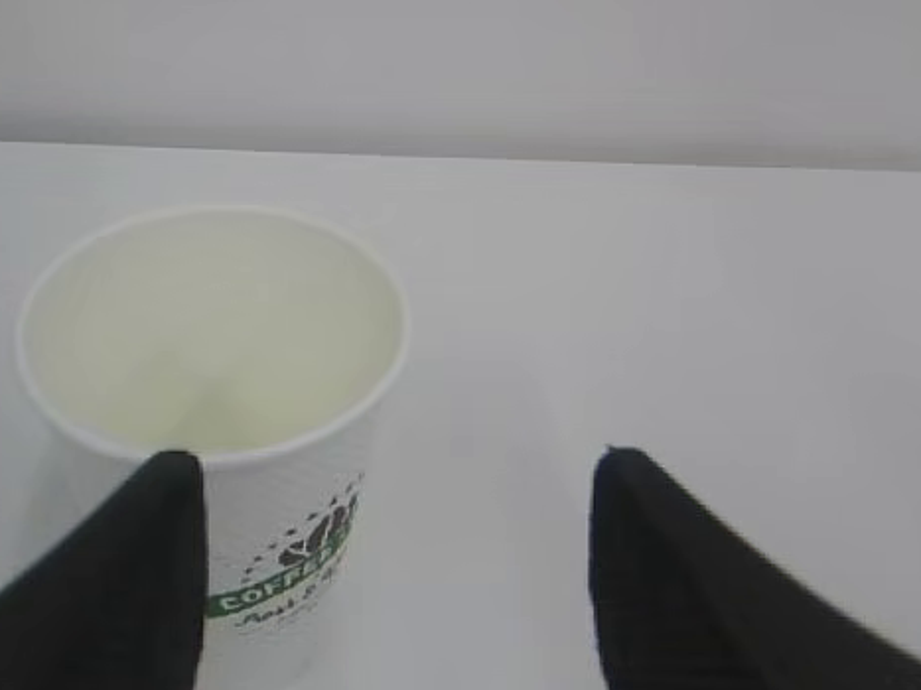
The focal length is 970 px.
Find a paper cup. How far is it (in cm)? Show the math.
Location: (233, 338)
Endpoints: (137, 218), (338, 564)
Size in the image = √((338 - 137)² + (564 - 218)²) = 400 px
Real size ≈ 10.0 cm
Depth = focal length × real size / size in the image = 970 × 10.0 / 400 = 24.2 cm
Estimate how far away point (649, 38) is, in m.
0.493
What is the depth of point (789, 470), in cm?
34.5
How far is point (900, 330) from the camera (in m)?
0.414
